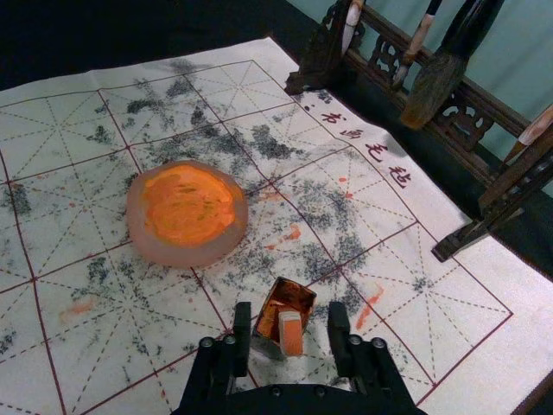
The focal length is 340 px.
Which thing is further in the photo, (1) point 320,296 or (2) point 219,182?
(2) point 219,182

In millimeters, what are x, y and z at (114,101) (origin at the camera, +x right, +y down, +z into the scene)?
(-169, -112, 357)

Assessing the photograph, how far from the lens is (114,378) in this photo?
0.201 metres

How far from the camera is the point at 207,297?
24.0cm

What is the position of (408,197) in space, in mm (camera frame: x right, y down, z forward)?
(126, -9, 320)

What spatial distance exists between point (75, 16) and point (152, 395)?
0.483 metres

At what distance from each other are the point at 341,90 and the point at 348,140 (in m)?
0.103

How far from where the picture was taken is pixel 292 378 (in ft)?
0.706

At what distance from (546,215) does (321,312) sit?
26.0 centimetres

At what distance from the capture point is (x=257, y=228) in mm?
279

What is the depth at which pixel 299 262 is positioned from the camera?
0.264m

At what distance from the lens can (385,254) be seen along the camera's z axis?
27.9cm

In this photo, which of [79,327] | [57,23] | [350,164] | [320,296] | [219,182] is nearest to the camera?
[79,327]

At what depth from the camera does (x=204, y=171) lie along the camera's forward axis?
0.292 m

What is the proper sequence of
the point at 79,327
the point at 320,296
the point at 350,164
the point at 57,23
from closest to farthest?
the point at 79,327 < the point at 320,296 < the point at 350,164 < the point at 57,23

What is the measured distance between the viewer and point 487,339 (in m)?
0.246

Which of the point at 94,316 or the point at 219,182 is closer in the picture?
the point at 94,316

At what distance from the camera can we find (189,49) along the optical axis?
441 mm

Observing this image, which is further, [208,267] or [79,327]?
[208,267]

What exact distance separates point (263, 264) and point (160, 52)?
0.323 m

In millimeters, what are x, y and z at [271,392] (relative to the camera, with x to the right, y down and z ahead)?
(-1, 55, 100)

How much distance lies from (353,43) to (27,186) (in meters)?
0.363

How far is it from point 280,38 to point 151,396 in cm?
46.8
